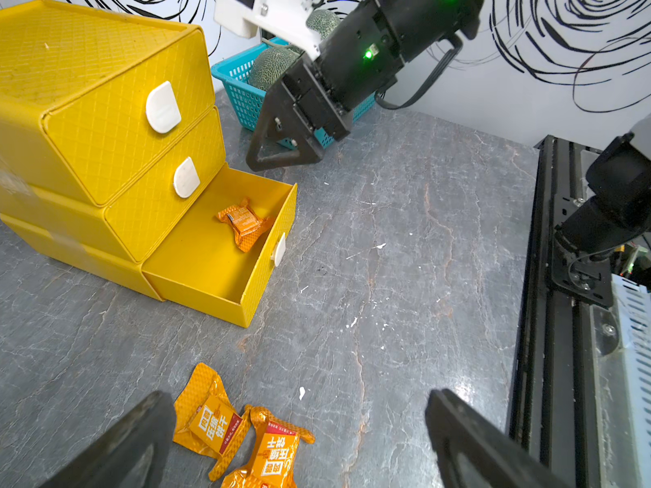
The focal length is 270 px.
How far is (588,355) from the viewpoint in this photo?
1.135 feet

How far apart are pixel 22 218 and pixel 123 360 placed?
0.18m

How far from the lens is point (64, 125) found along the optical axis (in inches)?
6.38

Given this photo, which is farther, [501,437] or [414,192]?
[414,192]

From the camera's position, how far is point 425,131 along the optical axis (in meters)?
0.62

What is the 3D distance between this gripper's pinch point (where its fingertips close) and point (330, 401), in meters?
0.21

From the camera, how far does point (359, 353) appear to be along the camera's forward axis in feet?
1.04

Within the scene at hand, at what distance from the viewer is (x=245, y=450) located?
248 millimetres

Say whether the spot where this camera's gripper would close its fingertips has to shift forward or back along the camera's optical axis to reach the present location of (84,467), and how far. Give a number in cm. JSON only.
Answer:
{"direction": "back", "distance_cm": 3.9}

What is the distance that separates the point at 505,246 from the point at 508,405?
221mm

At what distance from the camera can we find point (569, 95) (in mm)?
596

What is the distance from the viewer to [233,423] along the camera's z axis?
244mm

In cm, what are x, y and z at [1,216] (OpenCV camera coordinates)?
(-36.6, -2.9, 27.1)

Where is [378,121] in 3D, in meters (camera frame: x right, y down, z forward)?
(0.115, -0.257, 0.630)

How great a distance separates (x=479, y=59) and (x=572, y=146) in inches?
10.16

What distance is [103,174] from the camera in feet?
0.65

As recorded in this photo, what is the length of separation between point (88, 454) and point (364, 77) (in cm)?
25.1

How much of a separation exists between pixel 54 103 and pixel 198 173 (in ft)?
0.54

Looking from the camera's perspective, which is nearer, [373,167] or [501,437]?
[501,437]

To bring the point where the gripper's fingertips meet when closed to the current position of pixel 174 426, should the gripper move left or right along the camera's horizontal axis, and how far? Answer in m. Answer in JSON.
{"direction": "left", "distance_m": 0.046}

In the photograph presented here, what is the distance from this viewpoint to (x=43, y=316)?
0.29m

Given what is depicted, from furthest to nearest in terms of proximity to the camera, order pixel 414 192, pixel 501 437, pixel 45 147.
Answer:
1. pixel 414 192
2. pixel 45 147
3. pixel 501 437

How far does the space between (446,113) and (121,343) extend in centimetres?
78.0

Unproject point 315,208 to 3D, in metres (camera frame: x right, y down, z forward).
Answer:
(-0.019, -0.054, 0.448)

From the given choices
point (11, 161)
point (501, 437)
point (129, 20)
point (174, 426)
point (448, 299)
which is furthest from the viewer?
point (448, 299)

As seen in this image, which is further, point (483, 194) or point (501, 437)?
point (483, 194)

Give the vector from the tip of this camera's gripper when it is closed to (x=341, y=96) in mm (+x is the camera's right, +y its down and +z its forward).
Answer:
(22, -167, 137)
